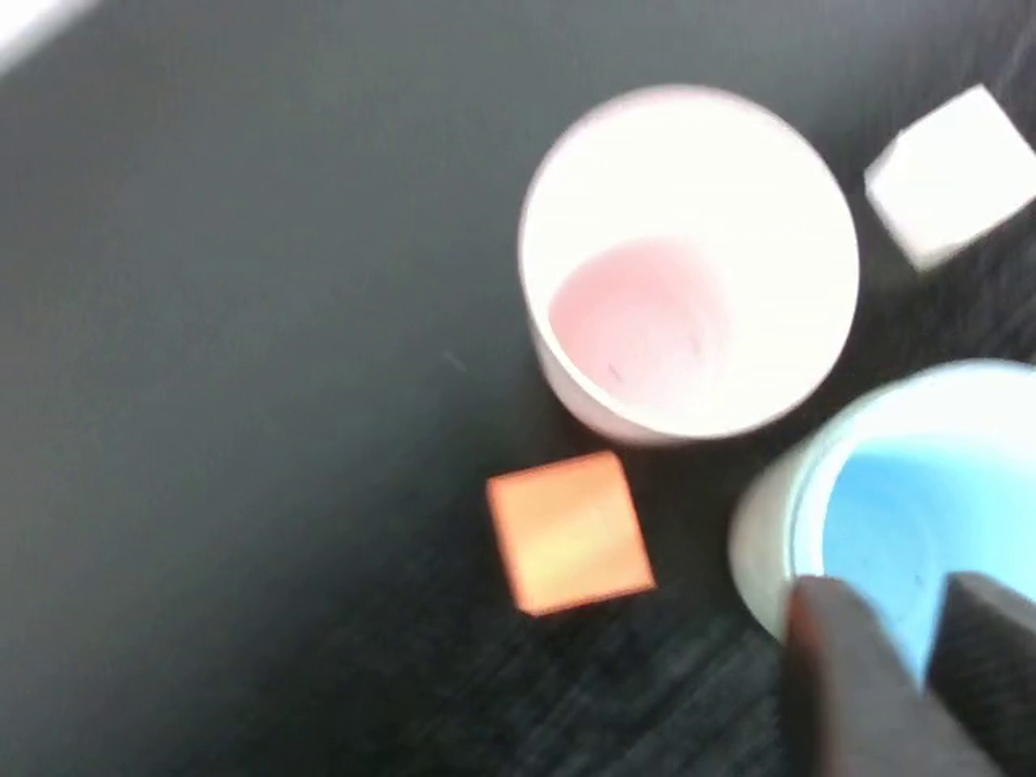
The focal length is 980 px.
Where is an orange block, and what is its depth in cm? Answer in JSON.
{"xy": [570, 538], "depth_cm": 30.9}
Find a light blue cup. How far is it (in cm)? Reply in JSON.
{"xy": [912, 492], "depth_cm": 31.8}
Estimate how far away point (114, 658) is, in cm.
31.7
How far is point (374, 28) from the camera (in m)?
0.378
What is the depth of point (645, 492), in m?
0.336
